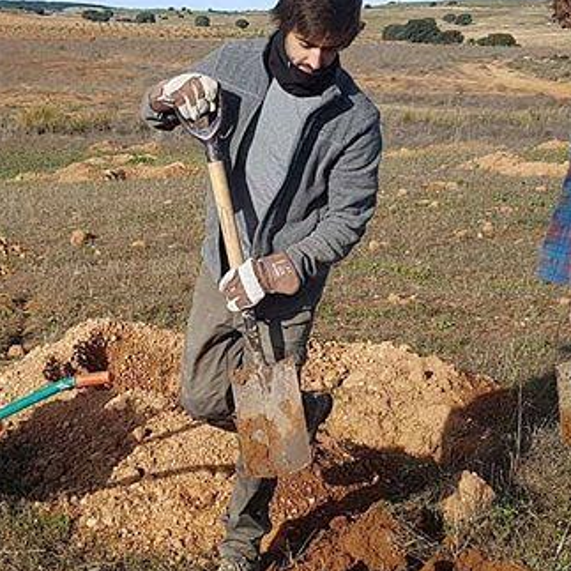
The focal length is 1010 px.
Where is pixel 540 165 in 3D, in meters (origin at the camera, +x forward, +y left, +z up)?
(17.85, -4.38, 2.08)

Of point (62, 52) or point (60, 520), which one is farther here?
point (62, 52)

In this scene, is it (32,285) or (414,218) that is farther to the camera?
(414,218)

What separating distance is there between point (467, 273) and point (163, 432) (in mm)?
5394

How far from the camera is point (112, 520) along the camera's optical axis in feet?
14.0

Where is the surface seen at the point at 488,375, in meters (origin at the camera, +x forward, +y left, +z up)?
(6.49, -1.28, -0.57)

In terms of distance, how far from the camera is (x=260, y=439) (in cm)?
358

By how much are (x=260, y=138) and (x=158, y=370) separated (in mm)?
2871

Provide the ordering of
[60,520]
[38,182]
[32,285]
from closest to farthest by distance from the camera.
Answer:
[60,520] → [32,285] → [38,182]

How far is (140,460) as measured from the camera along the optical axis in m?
4.75

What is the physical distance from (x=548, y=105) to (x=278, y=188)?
36.9 meters

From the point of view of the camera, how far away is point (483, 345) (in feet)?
23.7

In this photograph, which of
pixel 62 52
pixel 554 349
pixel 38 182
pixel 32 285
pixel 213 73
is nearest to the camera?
pixel 213 73

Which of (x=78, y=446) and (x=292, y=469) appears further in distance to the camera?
(x=78, y=446)

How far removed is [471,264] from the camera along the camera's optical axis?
33.4 feet

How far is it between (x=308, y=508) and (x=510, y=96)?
131ft

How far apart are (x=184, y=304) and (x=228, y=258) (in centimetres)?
478

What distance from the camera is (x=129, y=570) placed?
3.93 meters

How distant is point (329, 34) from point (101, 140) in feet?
84.0

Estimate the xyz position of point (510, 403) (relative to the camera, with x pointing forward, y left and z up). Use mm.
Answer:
(5917, -1290, -685)

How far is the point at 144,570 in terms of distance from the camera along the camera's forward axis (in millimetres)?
3935

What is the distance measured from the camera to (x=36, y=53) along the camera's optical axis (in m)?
58.9

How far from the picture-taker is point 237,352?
3.79m
